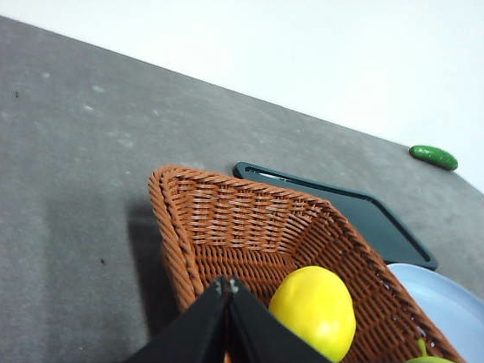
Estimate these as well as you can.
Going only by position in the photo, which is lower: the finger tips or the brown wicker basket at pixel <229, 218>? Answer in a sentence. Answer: In the photo, the finger tips appear lower than the brown wicker basket at pixel <229, 218>.
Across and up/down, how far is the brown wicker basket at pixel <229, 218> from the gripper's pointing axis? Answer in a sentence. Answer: To line the gripper up with the brown wicker basket at pixel <229, 218> in its own frame, it should move 0.1 inches to the right and 2.2 inches down.
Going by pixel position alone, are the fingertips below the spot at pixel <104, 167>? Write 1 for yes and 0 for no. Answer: 1.
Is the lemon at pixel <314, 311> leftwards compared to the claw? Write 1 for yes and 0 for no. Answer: 0
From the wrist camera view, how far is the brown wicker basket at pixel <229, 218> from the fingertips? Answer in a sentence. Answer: The fingertips are 8.5 inches from the brown wicker basket at pixel <229, 218>.
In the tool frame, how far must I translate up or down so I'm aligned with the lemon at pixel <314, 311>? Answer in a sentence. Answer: In the end effector's frame, the vertical correction needed to align with the lemon at pixel <314, 311> is 2.7 inches down.
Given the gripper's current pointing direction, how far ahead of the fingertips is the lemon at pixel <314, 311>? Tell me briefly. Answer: Looks like 3.4 inches.
